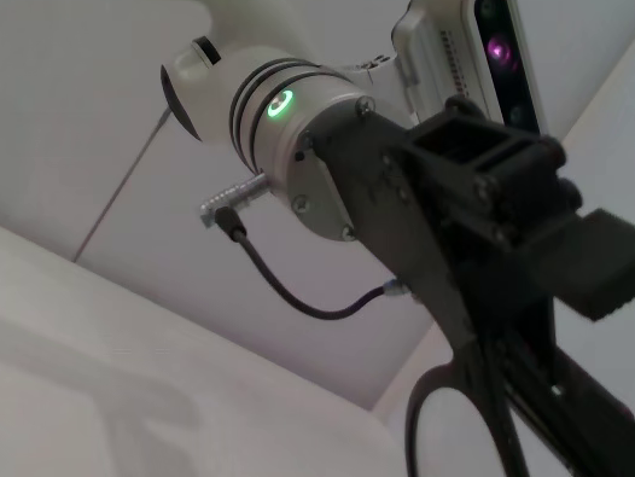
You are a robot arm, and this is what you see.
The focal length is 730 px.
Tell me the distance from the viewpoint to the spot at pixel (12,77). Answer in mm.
Roughly 679 millimetres
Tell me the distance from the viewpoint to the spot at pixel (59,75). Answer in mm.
Roughly 687 millimetres
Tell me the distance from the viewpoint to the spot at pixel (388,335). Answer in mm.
Roughly 872 millimetres
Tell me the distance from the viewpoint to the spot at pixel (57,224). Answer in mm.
Roughly 730 millimetres
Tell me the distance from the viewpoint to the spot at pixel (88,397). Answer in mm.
Roughly 531 millimetres
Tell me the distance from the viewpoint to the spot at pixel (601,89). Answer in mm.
Roughly 809 millimetres
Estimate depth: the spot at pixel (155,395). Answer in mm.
Roughly 598 millimetres
